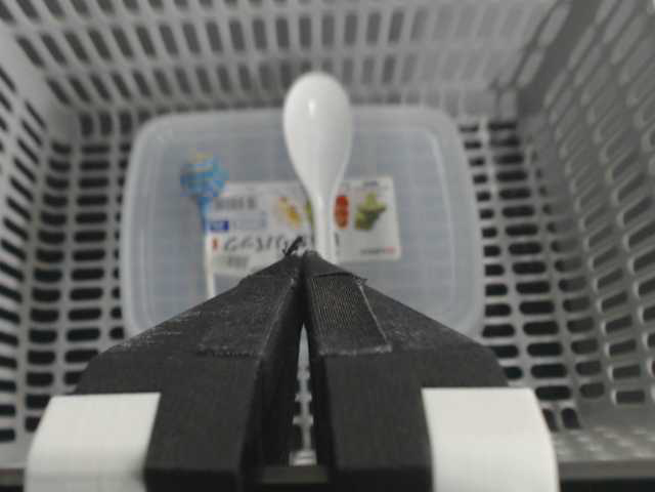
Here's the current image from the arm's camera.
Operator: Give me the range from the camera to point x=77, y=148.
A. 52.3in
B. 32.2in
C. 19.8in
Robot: C. 19.8in
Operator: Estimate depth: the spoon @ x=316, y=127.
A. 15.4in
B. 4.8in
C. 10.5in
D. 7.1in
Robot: A. 15.4in
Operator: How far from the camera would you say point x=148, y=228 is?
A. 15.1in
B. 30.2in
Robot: A. 15.1in
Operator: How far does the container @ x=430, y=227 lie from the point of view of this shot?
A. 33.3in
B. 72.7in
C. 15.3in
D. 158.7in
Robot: C. 15.3in
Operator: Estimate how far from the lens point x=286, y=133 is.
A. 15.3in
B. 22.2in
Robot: A. 15.3in
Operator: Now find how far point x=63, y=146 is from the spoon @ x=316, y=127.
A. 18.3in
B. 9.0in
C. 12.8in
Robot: B. 9.0in
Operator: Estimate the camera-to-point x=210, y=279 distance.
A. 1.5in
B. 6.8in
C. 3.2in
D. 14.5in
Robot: D. 14.5in
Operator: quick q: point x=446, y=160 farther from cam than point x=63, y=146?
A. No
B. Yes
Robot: A. No
